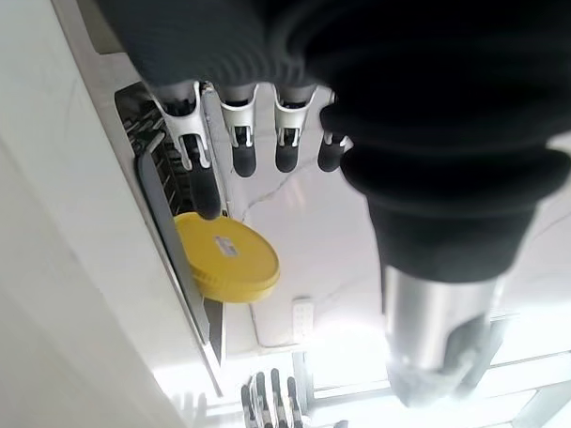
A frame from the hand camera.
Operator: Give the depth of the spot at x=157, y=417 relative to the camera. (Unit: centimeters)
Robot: 23.0
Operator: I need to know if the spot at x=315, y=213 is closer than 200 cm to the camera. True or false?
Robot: True.
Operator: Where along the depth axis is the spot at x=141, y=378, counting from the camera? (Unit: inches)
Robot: 7.9
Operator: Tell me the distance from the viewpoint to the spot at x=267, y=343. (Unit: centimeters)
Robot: 110.5
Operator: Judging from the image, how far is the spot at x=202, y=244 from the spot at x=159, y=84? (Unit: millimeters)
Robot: 368
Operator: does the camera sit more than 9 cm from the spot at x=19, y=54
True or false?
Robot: True.
